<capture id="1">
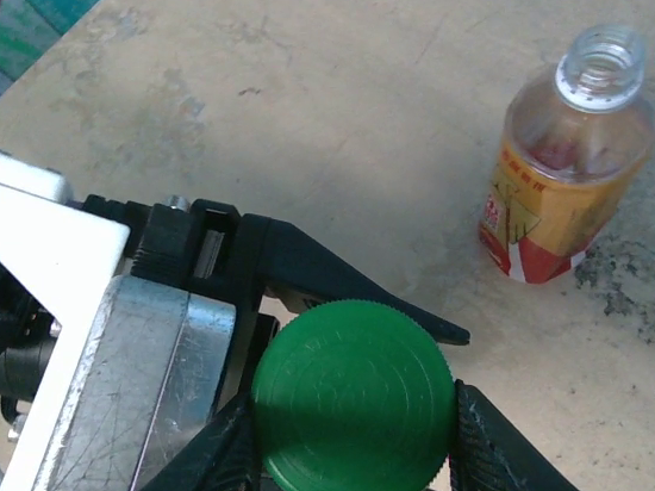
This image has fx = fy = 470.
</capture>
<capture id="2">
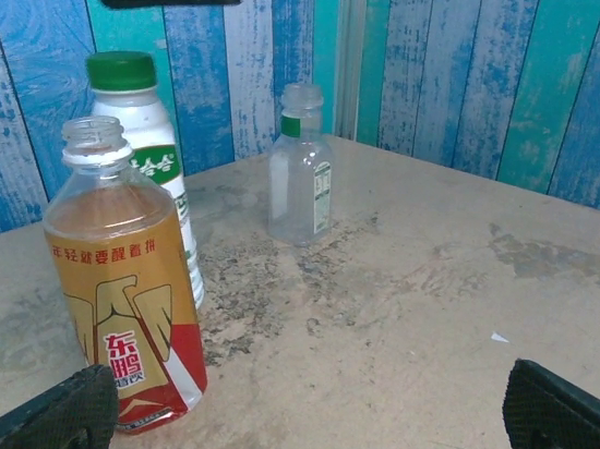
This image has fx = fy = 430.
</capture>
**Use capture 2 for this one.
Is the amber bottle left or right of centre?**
left

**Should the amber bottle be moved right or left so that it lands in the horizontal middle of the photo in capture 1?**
left

